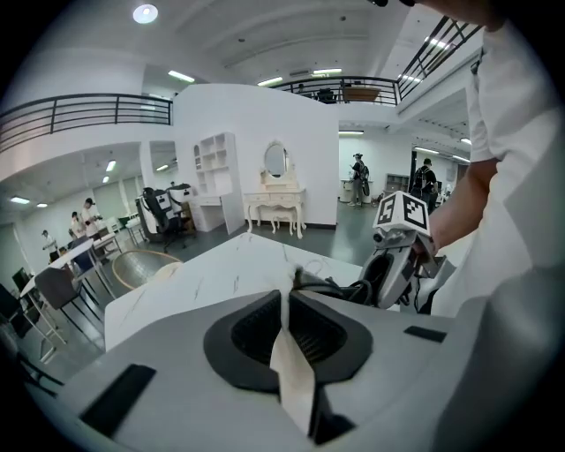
> How far away from the viewer does pixel 323,182 sit? Round it.
2.2 m
> I'd like to know the distance between pixel 228,236 and pixel 196,259. Round it.
2.1 m
> Along the viewing direction, how far away is pixel 220,201? Round it.
2.2 m
